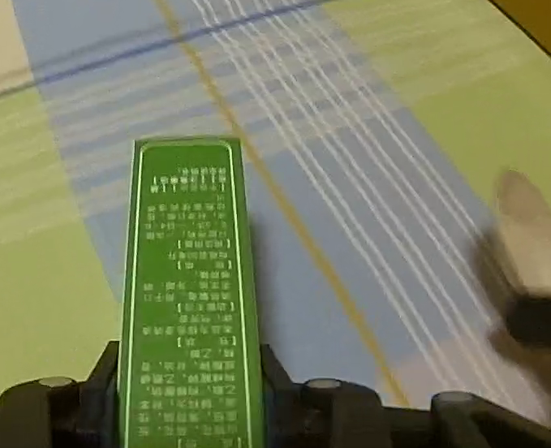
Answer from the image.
the surface at x=219, y=119 or the surface at x=521, y=385 in front: the surface at x=521, y=385
the surface at x=398, y=73 depth: 0.27 meters
the surface at x=465, y=385 camera depth: 0.19 meters
larger camera distance the surface at x=310, y=394 or the surface at x=514, y=99: the surface at x=514, y=99
distance from camera to the surface at x=436, y=240: 0.22 meters
